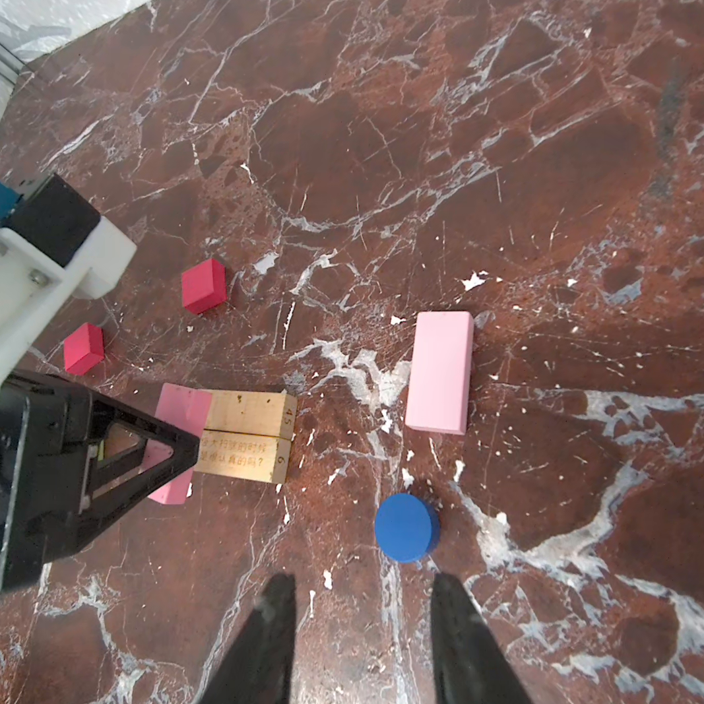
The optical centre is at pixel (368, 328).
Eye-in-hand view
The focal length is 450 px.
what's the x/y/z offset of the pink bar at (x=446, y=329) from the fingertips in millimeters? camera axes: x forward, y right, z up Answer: 147, 49, 56
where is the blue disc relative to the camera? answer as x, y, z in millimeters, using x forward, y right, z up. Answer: 219, 24, -85
